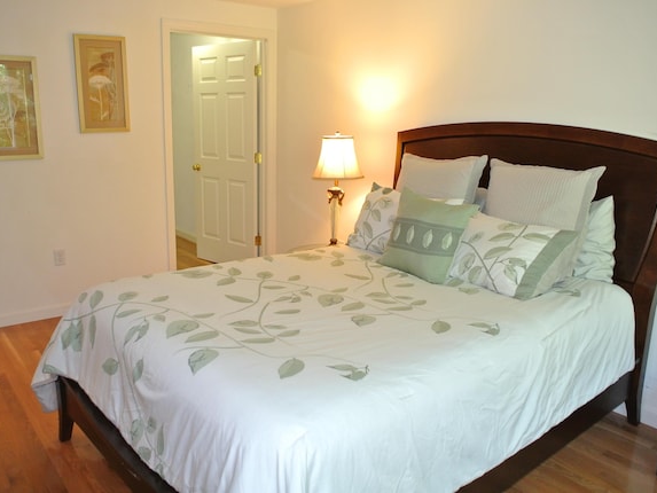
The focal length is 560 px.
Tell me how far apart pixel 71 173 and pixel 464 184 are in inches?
104

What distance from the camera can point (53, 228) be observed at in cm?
381

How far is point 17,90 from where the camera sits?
3.51 metres

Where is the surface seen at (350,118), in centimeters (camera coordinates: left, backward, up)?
(-16, -409, 93)

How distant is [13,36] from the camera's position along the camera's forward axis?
3446 millimetres

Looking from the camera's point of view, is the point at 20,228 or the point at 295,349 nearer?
the point at 295,349

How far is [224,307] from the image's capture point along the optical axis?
7.14 feet

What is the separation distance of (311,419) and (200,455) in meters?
0.34

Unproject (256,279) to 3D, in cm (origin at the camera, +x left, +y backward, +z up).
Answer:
(33, -257, -15)

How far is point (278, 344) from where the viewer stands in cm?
183

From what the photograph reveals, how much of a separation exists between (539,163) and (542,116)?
0.25m

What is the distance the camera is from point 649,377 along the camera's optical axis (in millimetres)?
2732

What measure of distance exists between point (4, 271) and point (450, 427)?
3225mm

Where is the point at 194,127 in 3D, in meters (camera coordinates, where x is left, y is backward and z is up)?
(1.30, -5.39, 1.15)

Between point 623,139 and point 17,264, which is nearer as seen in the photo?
point 623,139

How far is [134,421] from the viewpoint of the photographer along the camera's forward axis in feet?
6.05

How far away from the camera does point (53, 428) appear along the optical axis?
8.40 feet

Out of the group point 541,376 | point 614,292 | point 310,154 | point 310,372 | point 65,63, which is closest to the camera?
point 310,372

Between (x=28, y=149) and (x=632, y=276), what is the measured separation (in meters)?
3.60

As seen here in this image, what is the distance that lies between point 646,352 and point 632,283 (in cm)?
35

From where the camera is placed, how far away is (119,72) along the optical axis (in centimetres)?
391

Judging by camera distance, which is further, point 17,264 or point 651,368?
point 17,264

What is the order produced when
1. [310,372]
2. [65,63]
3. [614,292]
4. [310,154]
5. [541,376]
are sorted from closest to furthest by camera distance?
[310,372], [541,376], [614,292], [65,63], [310,154]
